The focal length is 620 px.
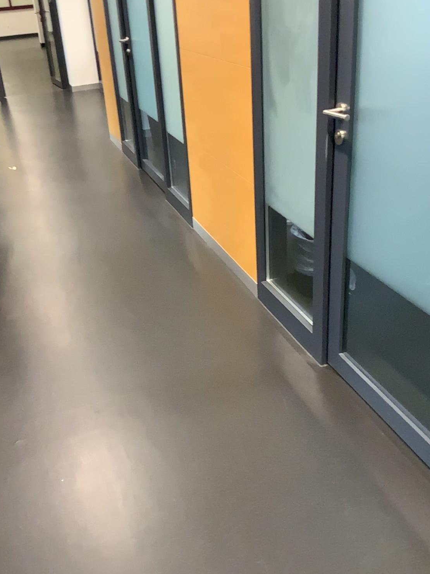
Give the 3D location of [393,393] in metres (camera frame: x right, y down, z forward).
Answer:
(0.65, 0.39, 2.27)

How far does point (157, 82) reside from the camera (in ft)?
13.4

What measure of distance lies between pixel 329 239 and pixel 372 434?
2.29 ft

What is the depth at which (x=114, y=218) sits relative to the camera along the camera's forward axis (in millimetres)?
4182

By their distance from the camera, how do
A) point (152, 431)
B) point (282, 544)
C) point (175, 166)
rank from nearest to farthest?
1. point (282, 544)
2. point (152, 431)
3. point (175, 166)

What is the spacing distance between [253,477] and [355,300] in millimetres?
1251

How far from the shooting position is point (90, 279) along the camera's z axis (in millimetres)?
3360

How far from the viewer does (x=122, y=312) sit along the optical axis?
9.89 feet

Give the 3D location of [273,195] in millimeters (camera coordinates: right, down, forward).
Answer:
(249, -387, 2625)

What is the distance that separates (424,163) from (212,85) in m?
1.63

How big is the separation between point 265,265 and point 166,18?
1788 millimetres

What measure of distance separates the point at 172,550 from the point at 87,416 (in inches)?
28.1

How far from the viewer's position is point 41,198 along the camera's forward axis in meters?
4.62

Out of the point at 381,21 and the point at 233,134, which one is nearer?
the point at 381,21

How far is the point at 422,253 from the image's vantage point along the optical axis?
178 cm

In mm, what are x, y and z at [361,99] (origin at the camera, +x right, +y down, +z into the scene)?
(456, -585, 1945)

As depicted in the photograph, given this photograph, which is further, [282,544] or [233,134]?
[233,134]

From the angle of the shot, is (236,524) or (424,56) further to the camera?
(236,524)

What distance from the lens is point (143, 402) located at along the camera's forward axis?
2369mm

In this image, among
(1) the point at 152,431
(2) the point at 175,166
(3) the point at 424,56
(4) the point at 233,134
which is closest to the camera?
(3) the point at 424,56

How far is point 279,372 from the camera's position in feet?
8.15

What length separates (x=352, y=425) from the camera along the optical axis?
218 centimetres

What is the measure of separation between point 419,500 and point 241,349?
1.01 m
